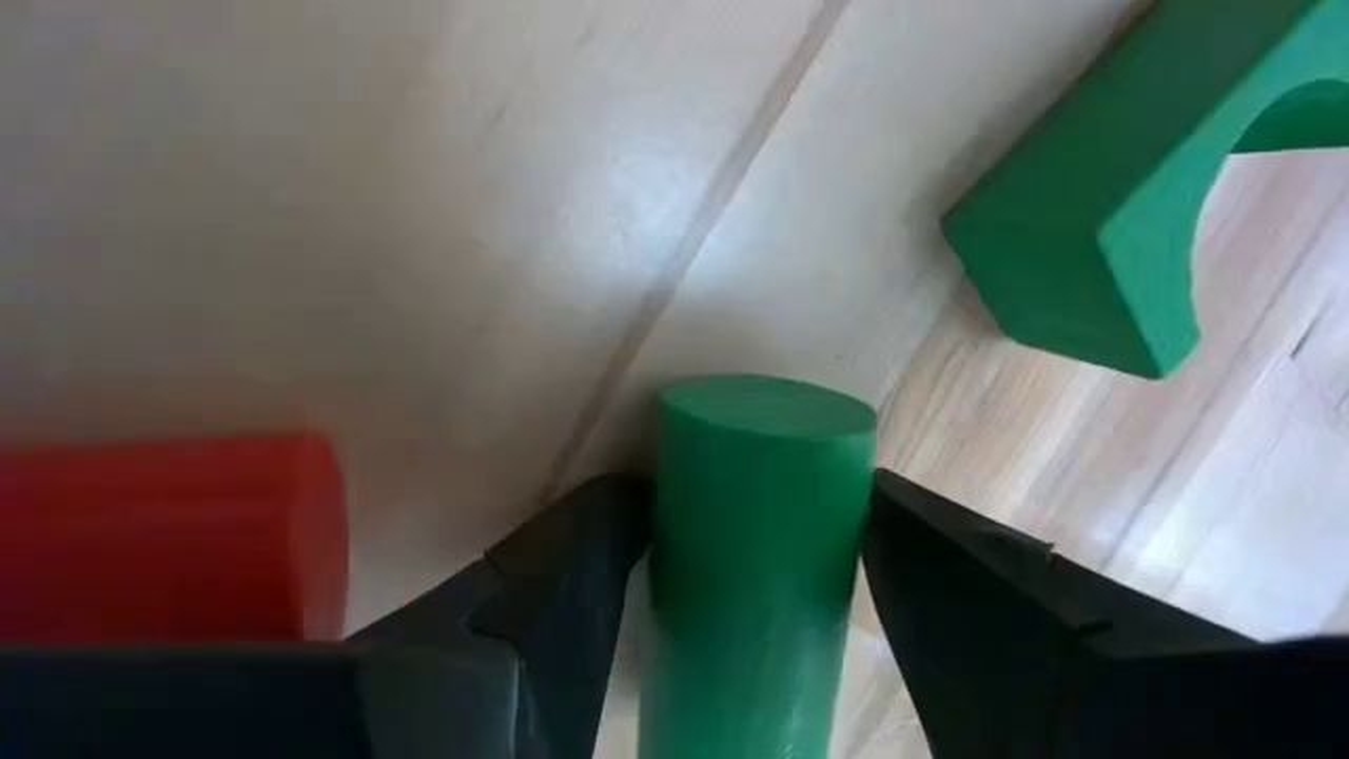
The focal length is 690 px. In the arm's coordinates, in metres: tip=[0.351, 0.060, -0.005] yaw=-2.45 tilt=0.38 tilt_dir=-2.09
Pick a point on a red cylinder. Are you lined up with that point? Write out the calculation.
Red cylinder: at (159, 536)
Going straight down, the gripper lands at: (755, 497)
Error right in the picture ≈ -0.072 m
Error up in the picture ≈ 0.014 m, after correcting for the viewing angle (in raw pixels, the point is below the landing spot)
Picture right, in the arm's axes = (cos(yaw), sin(yaw)) = (cos(-2.45), sin(-2.45)) = (-0.770, -0.638)
Picture up, in the arm's axes = (-sin(yaw), cos(yaw)) = (0.638, -0.770)
Move = error right · picture right + error up · picture up = -0.072 · (-0.770, -0.638) + 0.014 · (0.638, -0.770) = (0.064, 0.035) m
Target = tip + move = (0.351, 0.060) + (0.064, 0.035) = (0.415, 0.095) m
Distance to move = √(0.064² + 0.035²) = 0.073 m
Lined up (within 0.02 m)? 0.073 ≥ 0.02, so no
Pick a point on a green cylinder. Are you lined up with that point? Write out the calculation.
Green cylinder: at (759, 530)
Going straight down, the gripper lands at: (755, 497)
Error right in the picture ≈ -0.011 m
Error up in the picture ≈ 0.006 m, after correcting for the viewing angle (in raw pixels, the point is below the landing spot)
Picture right, in the arm's axes = (cos(yaw), sin(yaw)) = (cos(-2.45), sin(-2.45)) = (-0.770, -0.638)
Picture up, in the arm's axes = (-sin(yaw), cos(yaw)) = (0.638, -0.770)
Move = error right · picture right + error up · picture up = -0.011 · (-0.770, -0.638) + 0.006 · (0.638, -0.770) = (0.012, 0.002) m
Target = tip + move = (0.351, 0.060) + (0.012, 0.002) = (0.363, 0.062) m
Distance to move = √(0.012² + 0.002²) = 0.012 m
Lined up (within 0.02 m)? 0.012 < 0.02, so yes
